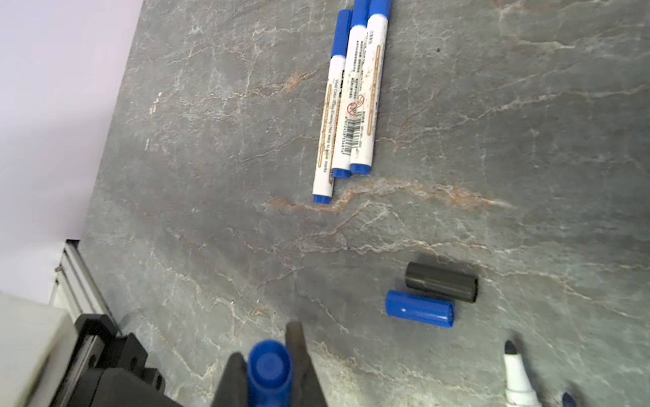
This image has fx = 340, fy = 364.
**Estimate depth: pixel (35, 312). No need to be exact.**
approximately 9 cm

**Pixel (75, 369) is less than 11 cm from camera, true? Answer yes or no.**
no

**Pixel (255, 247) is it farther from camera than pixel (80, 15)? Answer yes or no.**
no

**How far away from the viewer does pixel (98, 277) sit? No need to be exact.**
approximately 49 cm

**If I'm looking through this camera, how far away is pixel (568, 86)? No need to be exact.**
approximately 19 cm

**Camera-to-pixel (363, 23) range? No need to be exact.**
approximately 24 cm

